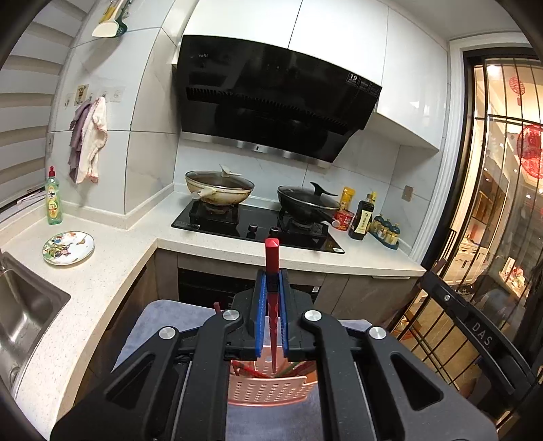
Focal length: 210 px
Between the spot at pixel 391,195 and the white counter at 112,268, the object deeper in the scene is the spot at pixel 391,195.
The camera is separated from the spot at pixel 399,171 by 48 inches.
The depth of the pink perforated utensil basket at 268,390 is 10 inches.
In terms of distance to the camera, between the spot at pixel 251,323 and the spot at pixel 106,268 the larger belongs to the spot at pixel 106,268.
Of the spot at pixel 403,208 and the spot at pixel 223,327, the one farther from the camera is the spot at pixel 403,208.
